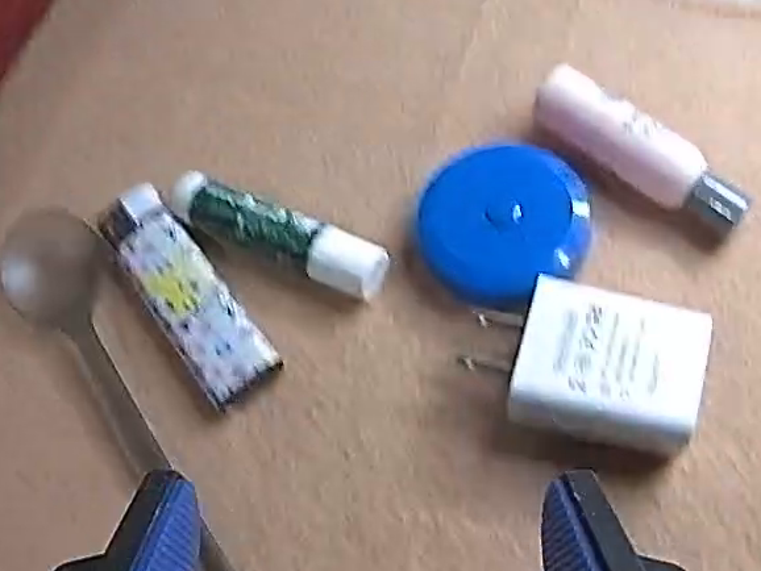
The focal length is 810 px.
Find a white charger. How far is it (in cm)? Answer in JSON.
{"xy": [608, 367], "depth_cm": 19.2}
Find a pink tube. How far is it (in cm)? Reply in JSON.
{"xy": [635, 153], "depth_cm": 22.7}
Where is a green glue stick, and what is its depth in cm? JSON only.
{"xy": [279, 236], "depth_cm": 23.7}
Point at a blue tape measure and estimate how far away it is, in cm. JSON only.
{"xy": [506, 225], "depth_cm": 22.6}
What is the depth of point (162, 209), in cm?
25.5
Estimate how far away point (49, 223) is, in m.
0.257
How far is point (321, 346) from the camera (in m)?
0.234
